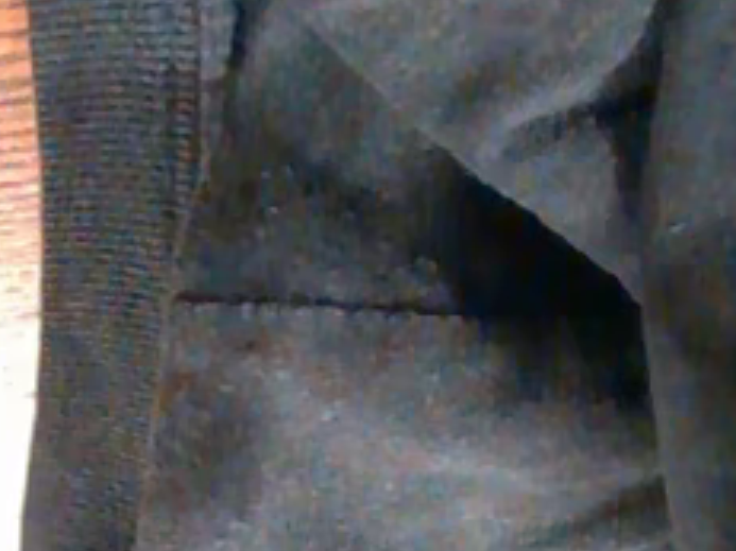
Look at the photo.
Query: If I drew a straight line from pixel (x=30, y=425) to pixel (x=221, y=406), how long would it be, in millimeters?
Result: That's roughly 56 millimetres.
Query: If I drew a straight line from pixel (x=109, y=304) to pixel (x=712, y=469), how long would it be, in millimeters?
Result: That's roughly 72 millimetres.
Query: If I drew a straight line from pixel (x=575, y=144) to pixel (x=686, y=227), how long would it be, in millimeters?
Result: That's roughly 14 millimetres.
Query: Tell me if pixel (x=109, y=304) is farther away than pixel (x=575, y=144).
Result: yes
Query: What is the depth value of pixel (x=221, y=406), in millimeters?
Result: I'd estimate 106 millimetres.
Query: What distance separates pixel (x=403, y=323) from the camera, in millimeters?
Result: That's 104 millimetres.
